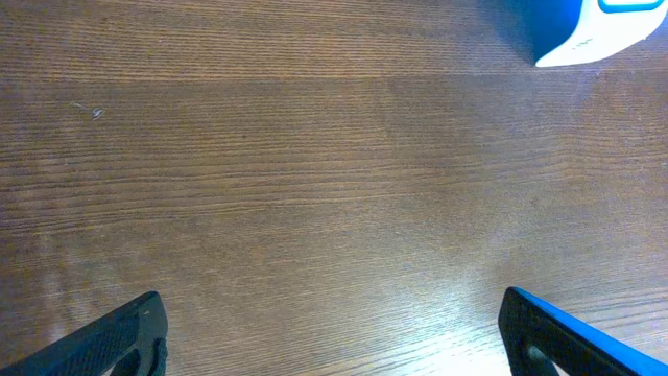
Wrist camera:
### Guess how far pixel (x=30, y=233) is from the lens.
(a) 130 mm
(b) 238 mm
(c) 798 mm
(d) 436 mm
(b)

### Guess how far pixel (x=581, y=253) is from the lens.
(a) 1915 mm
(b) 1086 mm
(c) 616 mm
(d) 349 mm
(d)

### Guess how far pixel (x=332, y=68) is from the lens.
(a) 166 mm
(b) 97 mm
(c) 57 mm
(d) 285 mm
(d)

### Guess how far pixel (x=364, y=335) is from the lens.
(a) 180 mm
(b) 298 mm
(b)

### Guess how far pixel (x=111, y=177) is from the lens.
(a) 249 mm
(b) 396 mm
(a)

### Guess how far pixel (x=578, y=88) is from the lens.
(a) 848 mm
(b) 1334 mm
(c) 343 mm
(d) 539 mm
(c)

